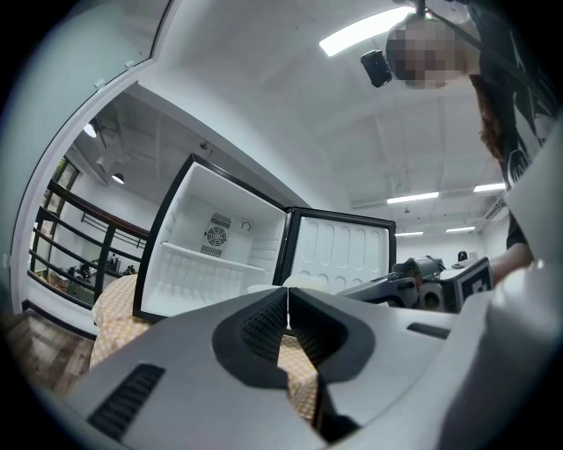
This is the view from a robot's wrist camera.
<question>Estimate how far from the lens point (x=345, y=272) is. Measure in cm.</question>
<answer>Maybe 41 cm.</answer>
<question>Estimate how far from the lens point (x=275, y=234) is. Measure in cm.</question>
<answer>Maybe 52 cm.</answer>
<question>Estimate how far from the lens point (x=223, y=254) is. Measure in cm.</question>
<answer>Maybe 54 cm.</answer>
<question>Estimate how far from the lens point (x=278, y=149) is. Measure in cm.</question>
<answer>Maybe 184 cm.</answer>
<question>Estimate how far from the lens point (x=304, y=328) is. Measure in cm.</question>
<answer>Maybe 8 cm.</answer>
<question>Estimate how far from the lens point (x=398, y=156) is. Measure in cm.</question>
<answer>Maybe 225 cm.</answer>
